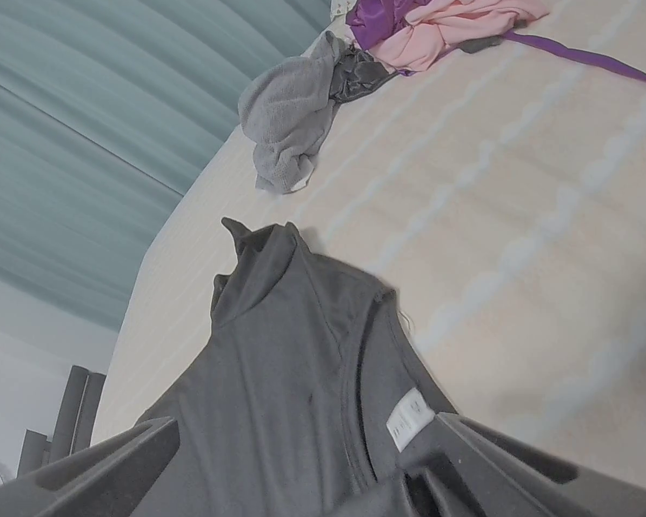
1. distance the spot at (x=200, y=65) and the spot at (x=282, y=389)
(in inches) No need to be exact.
Around 62 in
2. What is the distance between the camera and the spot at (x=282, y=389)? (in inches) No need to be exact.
Around 9 in
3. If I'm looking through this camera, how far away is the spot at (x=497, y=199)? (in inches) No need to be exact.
Around 7 in
